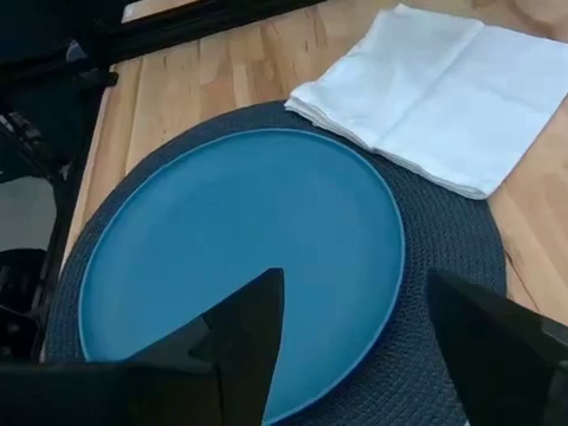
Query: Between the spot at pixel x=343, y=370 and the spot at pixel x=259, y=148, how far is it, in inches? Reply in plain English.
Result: The 3D distance between the spot at pixel x=259, y=148 and the spot at pixel x=343, y=370 comes to 9.0 in.
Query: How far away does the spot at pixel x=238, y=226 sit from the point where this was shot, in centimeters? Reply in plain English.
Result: The spot at pixel x=238, y=226 has a depth from the camera of 34.6 cm.
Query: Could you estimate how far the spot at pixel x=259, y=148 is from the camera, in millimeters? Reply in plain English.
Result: The spot at pixel x=259, y=148 appears at a camera distance of 387 mm.
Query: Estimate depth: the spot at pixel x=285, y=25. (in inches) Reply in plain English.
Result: Relative to the camera, the spot at pixel x=285, y=25 sits at a depth of 21.1 in.
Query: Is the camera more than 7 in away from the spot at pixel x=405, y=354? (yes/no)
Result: yes
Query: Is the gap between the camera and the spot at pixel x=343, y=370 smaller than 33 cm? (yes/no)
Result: yes
